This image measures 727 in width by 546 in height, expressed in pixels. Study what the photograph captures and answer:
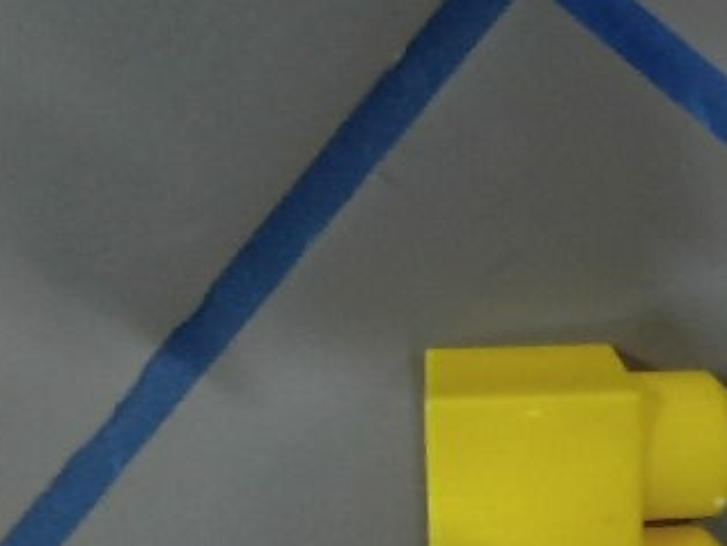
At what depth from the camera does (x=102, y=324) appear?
0.706ft

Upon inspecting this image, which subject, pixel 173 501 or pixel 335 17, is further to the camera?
pixel 173 501

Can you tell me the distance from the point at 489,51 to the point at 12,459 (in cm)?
12.4

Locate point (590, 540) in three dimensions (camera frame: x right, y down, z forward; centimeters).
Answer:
(3.9, 4.6, 18.5)

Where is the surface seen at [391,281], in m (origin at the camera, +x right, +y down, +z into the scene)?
(0.005, 0.002, 0.209)

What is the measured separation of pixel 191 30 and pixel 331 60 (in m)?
0.03

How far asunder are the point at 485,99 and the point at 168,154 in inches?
2.42

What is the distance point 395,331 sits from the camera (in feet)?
0.69

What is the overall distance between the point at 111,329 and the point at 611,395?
98 mm

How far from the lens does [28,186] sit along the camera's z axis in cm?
21.1

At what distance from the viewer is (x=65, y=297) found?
0.21 m

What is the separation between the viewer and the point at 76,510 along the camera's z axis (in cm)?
22.3

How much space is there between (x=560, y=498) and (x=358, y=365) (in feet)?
0.16

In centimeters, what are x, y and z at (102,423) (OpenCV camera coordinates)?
(-5.1, 3.0, 21.9)

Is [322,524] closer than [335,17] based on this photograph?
No

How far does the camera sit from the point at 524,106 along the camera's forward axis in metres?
0.20

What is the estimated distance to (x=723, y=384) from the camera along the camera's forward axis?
0.683ft

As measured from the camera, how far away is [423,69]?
0.654 ft

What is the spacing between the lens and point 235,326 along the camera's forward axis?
0.21 m

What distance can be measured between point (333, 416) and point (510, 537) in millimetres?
47
